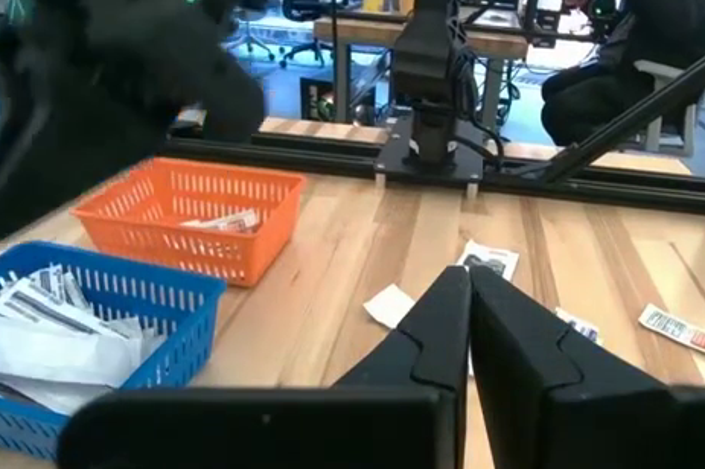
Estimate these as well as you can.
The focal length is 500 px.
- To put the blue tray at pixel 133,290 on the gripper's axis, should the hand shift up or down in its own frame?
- down
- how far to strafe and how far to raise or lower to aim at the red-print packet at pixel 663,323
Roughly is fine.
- 17 cm right, 16 cm down
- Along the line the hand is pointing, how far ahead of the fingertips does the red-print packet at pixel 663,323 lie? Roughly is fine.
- 23 cm
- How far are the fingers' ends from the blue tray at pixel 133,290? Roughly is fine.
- 29 cm
